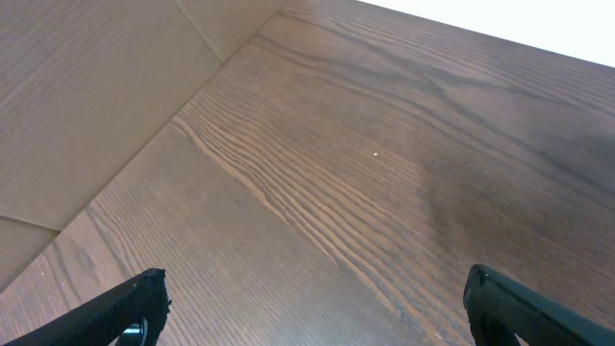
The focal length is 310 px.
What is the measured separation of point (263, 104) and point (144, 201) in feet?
0.750

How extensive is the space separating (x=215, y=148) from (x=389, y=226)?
27.6 cm

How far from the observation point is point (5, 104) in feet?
1.221

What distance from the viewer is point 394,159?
366 millimetres

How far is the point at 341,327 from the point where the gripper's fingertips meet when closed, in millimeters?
239

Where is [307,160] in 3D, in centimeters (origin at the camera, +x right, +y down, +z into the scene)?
(-0.4, -1.6, 40.3)

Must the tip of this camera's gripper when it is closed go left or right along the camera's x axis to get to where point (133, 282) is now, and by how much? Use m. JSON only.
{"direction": "left", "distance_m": 0.046}

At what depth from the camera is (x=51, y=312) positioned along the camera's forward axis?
0.419 metres

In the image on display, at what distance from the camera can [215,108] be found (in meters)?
0.504

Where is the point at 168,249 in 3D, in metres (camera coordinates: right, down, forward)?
(-0.185, 0.099, 0.406)

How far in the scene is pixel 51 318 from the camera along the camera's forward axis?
415 mm

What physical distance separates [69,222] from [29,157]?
126 millimetres

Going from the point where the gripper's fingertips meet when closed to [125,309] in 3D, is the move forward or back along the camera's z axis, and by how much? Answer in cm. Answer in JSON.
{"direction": "back", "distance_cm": 1.9}

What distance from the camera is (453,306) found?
0.924ft

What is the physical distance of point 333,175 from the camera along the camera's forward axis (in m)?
0.381

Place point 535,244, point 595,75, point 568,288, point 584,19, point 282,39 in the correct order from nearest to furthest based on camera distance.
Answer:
1. point 568,288
2. point 535,244
3. point 595,75
4. point 584,19
5. point 282,39

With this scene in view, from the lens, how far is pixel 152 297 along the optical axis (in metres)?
0.089

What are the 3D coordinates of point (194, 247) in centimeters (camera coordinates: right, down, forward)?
(-14.7, 9.4, 39.5)

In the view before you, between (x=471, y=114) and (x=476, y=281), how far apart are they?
1.047 feet

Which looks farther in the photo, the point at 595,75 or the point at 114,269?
the point at 114,269

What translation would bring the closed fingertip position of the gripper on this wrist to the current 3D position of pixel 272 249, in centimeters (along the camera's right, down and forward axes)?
(-4.3, 5.4, 26.7)

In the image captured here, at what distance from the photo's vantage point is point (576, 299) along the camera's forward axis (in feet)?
0.842

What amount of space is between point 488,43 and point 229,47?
405 mm

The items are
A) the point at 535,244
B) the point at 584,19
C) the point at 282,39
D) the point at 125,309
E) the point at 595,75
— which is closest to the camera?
the point at 125,309

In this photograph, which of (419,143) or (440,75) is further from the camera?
(440,75)

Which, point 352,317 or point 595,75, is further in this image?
point 595,75

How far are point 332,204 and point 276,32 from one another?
0.348 meters
